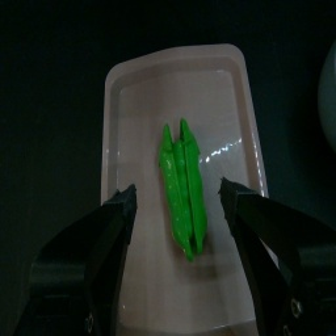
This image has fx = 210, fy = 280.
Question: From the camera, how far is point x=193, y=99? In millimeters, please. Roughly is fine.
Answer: 207 mm

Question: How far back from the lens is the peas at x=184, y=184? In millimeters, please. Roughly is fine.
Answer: 168 mm

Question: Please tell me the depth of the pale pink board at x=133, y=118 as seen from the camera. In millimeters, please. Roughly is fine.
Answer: 207 mm

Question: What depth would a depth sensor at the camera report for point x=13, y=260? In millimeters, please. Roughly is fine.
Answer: 184 mm

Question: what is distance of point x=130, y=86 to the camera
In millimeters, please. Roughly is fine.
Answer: 216 mm

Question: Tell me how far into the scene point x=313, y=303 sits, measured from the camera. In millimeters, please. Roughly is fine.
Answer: 67 mm

